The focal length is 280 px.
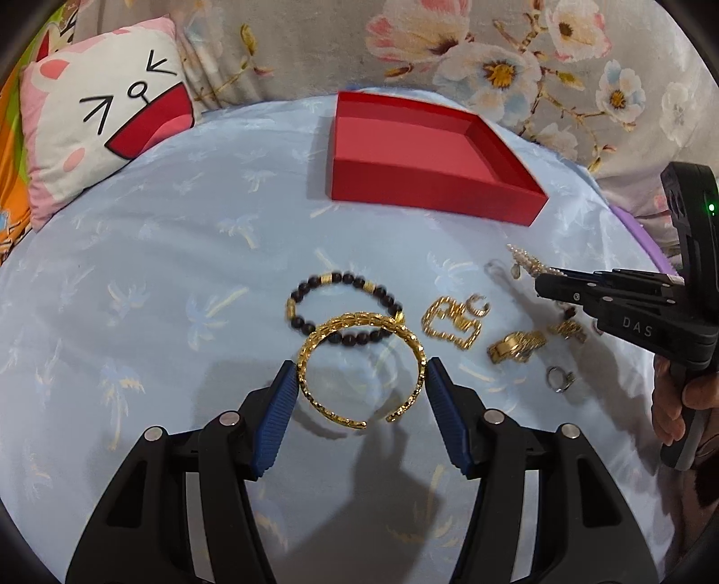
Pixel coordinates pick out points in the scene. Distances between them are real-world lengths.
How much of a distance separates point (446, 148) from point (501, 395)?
0.362m

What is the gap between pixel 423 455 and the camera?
4.65 inches

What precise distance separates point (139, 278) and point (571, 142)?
0.792 metres

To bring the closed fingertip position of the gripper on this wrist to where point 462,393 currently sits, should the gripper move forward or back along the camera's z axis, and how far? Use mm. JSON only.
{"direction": "back", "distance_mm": 46}

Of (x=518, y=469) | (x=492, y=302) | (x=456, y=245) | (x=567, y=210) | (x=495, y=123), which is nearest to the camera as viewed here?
(x=518, y=469)

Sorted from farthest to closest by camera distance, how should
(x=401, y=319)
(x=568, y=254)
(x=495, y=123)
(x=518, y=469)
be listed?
(x=495, y=123), (x=568, y=254), (x=401, y=319), (x=518, y=469)

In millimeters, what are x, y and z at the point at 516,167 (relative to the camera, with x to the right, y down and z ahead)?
(210, -167, 301)

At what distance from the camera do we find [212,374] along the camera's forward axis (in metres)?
0.131

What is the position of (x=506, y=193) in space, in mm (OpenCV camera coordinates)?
(152, -101, 245)

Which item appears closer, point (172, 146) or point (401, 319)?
point (401, 319)

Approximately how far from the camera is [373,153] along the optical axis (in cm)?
32.2

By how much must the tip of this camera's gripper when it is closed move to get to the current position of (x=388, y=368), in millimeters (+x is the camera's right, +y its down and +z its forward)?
(16, 8, 19)

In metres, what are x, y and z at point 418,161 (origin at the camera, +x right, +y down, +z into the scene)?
(0.077, -0.169, 0.327)

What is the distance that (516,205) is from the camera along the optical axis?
0.256 m

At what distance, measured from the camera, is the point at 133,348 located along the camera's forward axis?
5.04 inches

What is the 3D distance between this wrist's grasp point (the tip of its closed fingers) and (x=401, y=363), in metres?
0.033

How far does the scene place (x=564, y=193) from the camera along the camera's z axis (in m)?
0.367

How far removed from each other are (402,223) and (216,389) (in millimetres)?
201

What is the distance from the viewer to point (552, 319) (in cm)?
19.0

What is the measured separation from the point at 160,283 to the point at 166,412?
0.098 metres

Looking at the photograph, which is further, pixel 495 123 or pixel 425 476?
pixel 495 123

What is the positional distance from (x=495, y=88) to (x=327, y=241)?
1.613 feet

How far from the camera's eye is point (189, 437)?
0.064m

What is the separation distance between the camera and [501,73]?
1.153 ft

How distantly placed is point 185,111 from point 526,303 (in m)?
0.571

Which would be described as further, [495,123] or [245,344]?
[495,123]

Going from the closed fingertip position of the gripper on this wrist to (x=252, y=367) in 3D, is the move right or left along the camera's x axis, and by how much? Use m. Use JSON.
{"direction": "left", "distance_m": 0.058}
